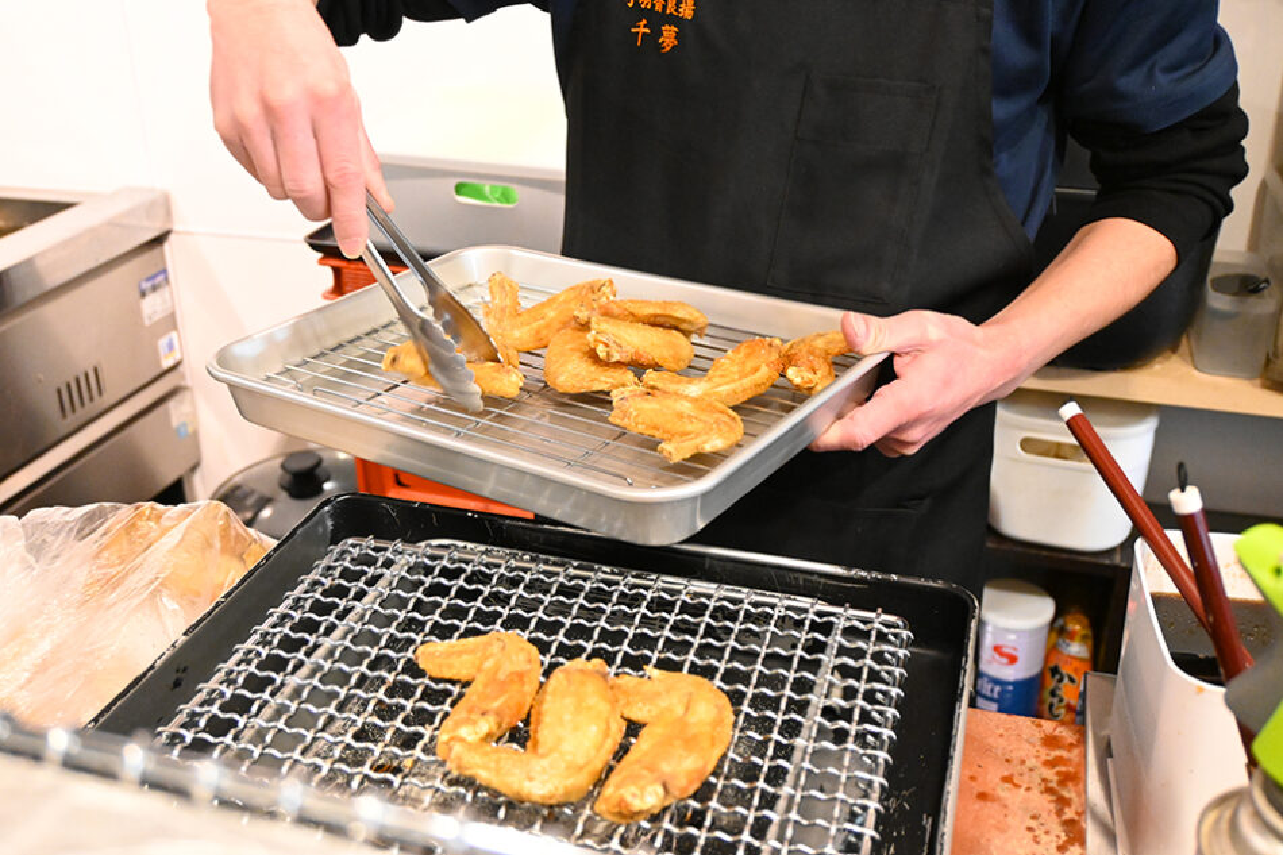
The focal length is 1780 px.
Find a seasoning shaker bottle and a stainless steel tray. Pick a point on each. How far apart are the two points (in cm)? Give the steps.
Seasoning shaker bottle: pixel (1012, 646), depth ≈ 159.9 cm
Stainless steel tray: pixel (539, 419), depth ≈ 102.8 cm
Gap in the image plane ≈ 44.2 cm
Depth gap = 159.9 - 102.8 = 57.1 cm
Total distance = √(gap in the image plane² + depth gap²) = √(44.2² + 57.1²) = 72.2 cm
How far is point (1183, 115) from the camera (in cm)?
113.1
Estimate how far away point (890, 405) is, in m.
1.021
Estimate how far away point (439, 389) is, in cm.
103.6
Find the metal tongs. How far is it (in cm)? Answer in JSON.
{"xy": [436, 320], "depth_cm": 106.9}
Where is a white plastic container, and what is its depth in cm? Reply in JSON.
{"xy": [1063, 470], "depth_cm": 156.2}
